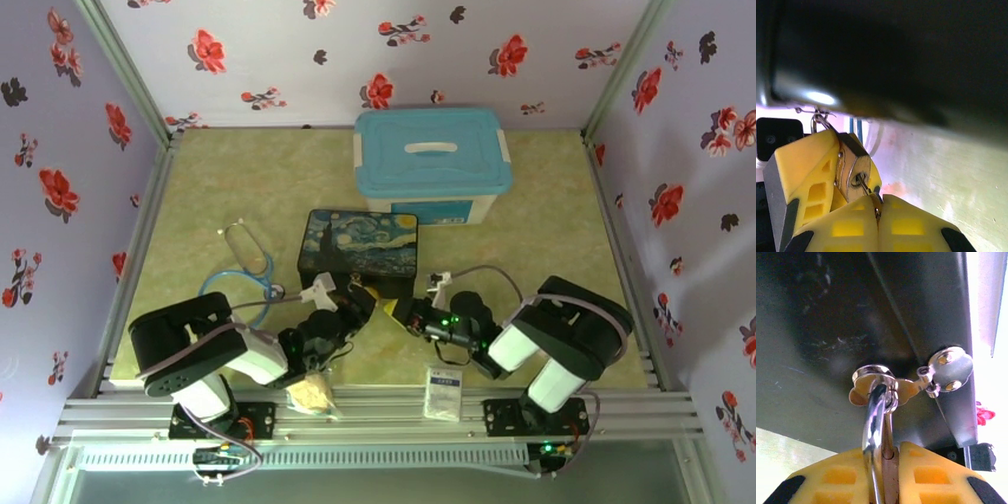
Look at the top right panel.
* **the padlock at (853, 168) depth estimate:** 3.9 inches
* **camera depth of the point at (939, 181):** 6.5 inches
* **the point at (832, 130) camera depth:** 4.4 inches
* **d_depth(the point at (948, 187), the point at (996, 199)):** 1.6 inches
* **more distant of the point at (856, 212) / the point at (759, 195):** The point at (759, 195)
